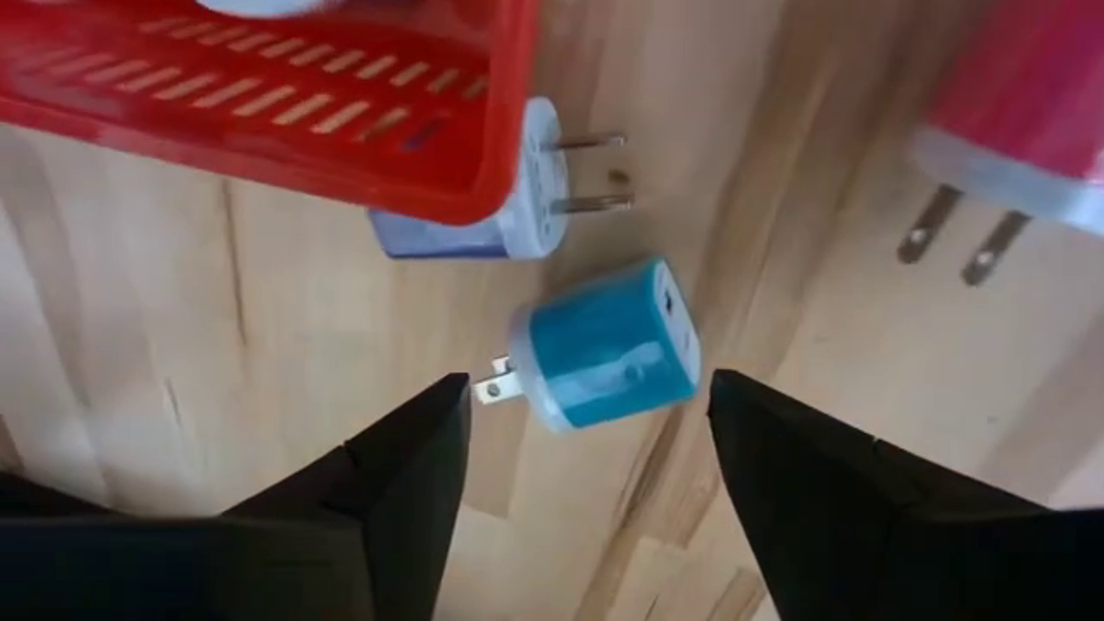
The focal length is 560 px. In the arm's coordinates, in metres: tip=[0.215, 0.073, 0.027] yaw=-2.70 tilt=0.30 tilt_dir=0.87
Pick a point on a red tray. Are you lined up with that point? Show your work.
Red tray: at (259, 104)
Spot straight below the gripper: (619, 353)
Gap right in the image: about -0.066 m
Gap up in the image: about 0.053 m
Image right, in the arm's axes = (cos(yaw), sin(yaw)) = (cos(-2.70), sin(-2.70)) = (-0.904, -0.427)
Image up, in the arm's axes = (-sin(yaw), cos(yaw)) = (0.427, -0.904)
Move = gap right * image right + gap up * image up = -0.066 * (-0.904, -0.427) + 0.053 * (0.427, -0.904) = (0.082, -0.020) m
New position = tip + move = (0.215, 0.073) + (0.082, -0.020) = (0.297, 0.053) m
Distance to move = sqrt(0.082^2 + (-0.020)^2) = 0.084 m
Lined up (within 0.02 m)? 0.084 >= 0.02, so no
